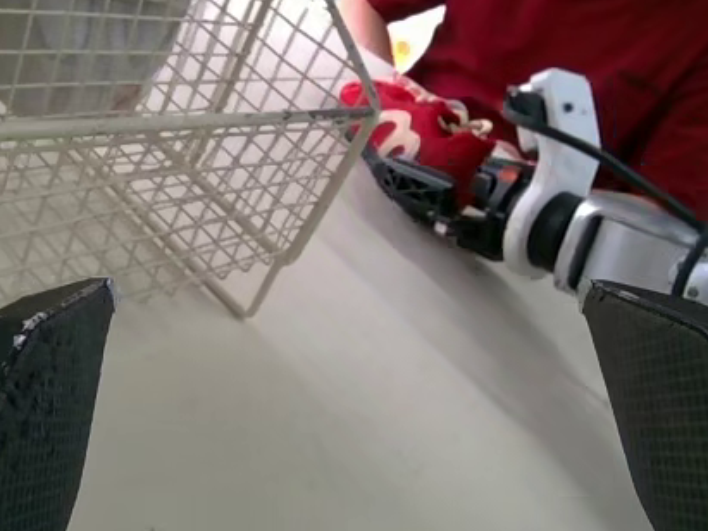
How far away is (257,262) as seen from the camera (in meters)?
0.318

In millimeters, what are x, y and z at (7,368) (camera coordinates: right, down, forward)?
(-34, 10, 64)

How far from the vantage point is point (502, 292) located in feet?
1.388

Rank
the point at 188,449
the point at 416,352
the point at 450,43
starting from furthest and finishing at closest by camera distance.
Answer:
the point at 450,43, the point at 416,352, the point at 188,449

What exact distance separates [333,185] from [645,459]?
0.188 metres

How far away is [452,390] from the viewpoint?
0.322 metres

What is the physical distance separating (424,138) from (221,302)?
0.687ft

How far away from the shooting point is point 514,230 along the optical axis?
0.396m

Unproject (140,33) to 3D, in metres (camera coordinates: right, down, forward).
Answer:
(-0.074, -0.081, 0.228)

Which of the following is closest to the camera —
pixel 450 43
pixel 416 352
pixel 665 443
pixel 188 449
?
pixel 665 443

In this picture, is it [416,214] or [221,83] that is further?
[416,214]

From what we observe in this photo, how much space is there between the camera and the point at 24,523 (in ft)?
0.219

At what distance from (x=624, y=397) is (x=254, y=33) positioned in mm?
219

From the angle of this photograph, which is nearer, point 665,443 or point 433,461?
point 665,443

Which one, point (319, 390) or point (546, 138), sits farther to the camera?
point (546, 138)

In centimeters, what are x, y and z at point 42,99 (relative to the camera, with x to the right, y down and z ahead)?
(-10.8, -5.8, 22.5)

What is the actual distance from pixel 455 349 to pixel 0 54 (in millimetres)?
245

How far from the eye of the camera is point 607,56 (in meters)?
0.918

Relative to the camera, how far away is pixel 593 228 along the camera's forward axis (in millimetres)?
374

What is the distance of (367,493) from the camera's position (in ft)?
0.807

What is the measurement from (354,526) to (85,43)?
0.605ft

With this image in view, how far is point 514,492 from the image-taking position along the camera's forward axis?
287mm

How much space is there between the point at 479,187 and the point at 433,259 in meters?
0.053
